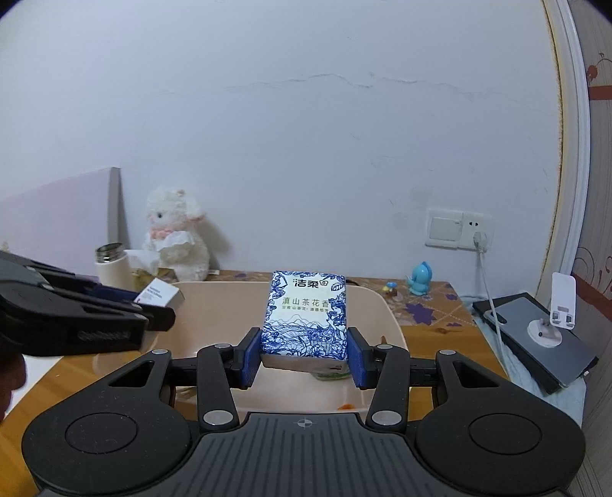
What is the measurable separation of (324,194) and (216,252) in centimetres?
29.5

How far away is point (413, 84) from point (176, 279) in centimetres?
64.8

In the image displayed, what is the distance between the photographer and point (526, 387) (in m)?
0.368

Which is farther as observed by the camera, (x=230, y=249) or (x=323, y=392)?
(x=230, y=249)

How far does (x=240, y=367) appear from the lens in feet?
0.310

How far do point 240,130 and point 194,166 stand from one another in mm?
136

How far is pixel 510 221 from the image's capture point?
1.859 feet

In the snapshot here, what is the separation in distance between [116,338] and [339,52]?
0.624 metres

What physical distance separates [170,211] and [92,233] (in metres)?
0.296

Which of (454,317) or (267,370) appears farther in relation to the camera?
(454,317)

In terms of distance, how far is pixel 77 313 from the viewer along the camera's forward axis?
0.095 m

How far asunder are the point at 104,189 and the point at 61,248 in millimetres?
267

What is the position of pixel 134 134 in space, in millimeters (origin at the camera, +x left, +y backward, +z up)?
(425, -574, 331)

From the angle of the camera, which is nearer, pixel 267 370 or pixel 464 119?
pixel 267 370

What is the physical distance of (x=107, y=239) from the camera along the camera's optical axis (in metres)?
0.604

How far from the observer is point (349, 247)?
2.090 ft

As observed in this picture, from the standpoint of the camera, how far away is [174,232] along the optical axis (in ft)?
1.803

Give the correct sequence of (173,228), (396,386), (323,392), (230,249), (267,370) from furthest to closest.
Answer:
1. (230,249)
2. (173,228)
3. (267,370)
4. (323,392)
5. (396,386)

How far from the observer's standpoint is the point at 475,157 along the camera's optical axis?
0.525 metres

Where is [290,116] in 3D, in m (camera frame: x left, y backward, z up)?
(0.027, -0.540, 0.313)

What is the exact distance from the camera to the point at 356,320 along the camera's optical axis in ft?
1.172

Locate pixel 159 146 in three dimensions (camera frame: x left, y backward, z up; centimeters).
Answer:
(34.8, -58.3, 28.9)

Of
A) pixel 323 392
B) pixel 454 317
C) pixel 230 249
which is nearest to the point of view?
pixel 323 392
